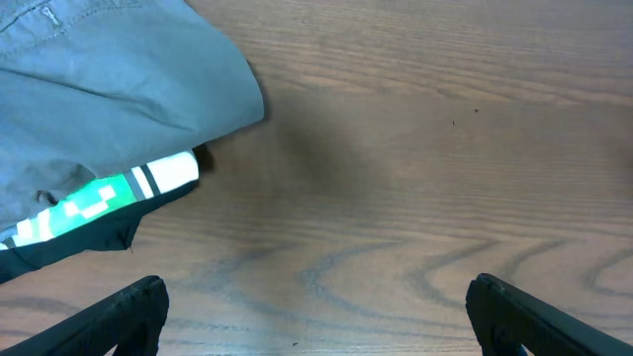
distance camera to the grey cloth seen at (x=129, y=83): 0.235 m
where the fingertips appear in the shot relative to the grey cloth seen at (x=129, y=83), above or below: below
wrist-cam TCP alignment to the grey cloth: left by 0.140 m / up by 0.032 m
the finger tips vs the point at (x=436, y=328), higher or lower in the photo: higher
